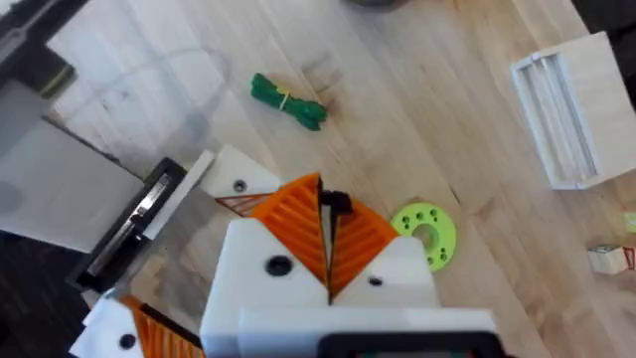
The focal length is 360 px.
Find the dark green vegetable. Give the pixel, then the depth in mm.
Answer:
(288, 99), 440 mm

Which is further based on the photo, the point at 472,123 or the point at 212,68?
the point at 472,123

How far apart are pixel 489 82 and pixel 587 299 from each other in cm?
33.8

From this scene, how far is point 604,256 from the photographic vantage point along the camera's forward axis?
19.36 inches

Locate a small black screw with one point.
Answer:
[338,204]

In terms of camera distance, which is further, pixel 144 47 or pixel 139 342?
pixel 144 47

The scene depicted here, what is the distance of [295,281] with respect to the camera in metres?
0.13

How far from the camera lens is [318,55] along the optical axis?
47.3 centimetres

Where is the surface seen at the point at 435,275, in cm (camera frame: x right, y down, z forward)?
(14.9, 13.5, 48.0)

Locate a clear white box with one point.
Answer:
[566,120]

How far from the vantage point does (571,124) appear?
48.5 cm

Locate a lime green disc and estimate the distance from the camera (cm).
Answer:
(431, 233), 47.3 cm

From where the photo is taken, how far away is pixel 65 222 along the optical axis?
0.21 meters

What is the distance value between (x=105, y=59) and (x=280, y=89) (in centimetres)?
21.0

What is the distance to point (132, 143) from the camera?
16.98 inches

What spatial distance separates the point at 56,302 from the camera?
1028 mm

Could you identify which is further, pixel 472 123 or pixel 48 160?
pixel 472 123

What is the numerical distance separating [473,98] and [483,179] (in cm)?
11.2

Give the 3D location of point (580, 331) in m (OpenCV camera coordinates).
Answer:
(0.361, 0.221, 0.509)

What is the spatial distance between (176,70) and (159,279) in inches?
9.92

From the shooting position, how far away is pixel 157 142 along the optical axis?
436 millimetres
